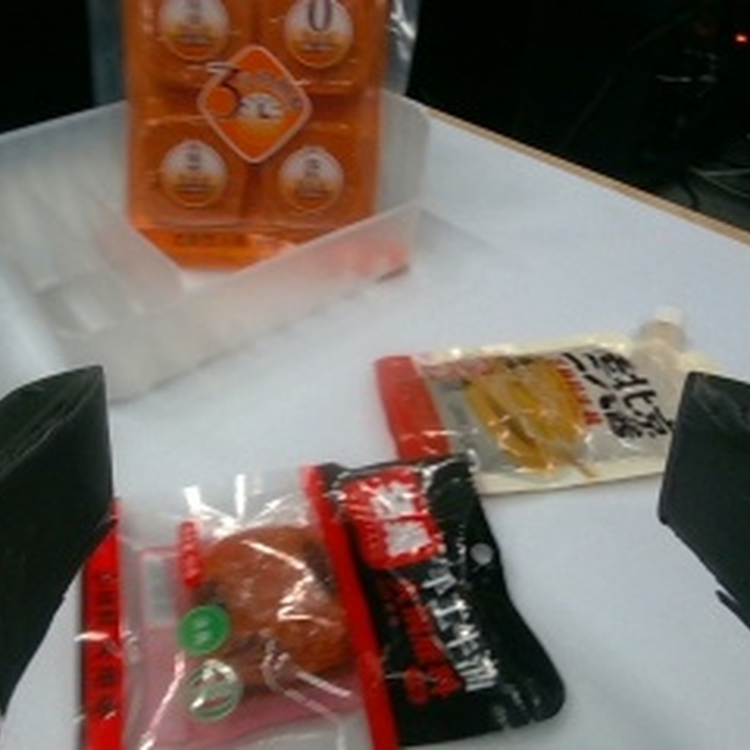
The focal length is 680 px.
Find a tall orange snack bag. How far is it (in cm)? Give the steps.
Location: (251, 70)
Opposite edges: (129, 134), (376, 134)
Span in pixels = 376 - 129 = 247 px
Physical span ≈ 14.2 cm
Distance = focal length · physical span / span in pixels = 680 · 14.2 / 247 = 39.1 cm
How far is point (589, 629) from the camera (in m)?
0.242
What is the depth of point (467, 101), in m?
1.640
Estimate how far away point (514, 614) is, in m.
0.238
